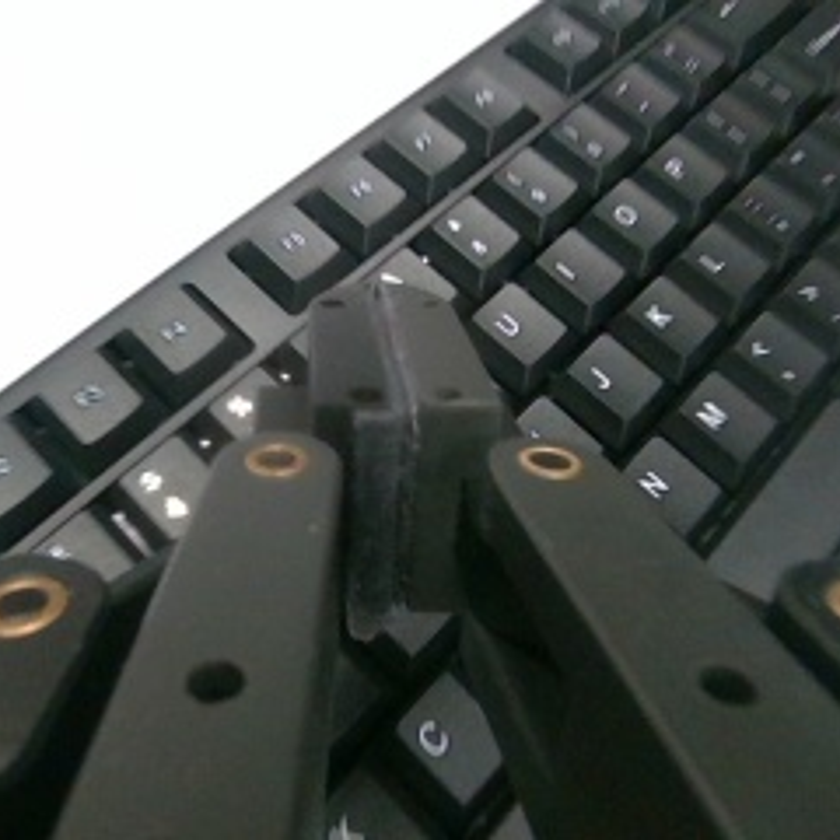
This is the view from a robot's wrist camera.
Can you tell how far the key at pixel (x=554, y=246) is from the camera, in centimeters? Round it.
15 cm.
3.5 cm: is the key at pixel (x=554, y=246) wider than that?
Nope.
